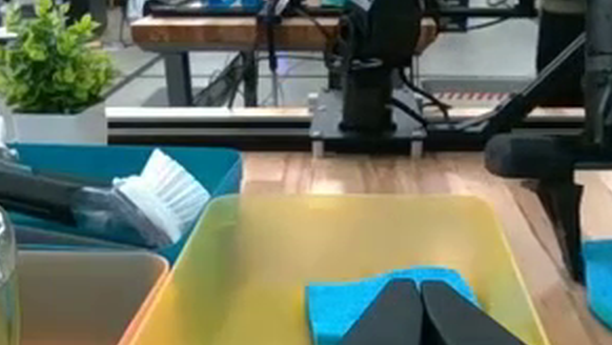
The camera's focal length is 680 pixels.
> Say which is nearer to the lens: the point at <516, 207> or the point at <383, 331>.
the point at <383, 331>
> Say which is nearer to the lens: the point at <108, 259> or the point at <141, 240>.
the point at <108, 259>
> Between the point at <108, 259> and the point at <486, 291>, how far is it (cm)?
about 23.8 centimeters
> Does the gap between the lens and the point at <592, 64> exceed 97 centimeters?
no
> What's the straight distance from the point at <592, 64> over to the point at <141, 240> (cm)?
about 33.7 centimeters
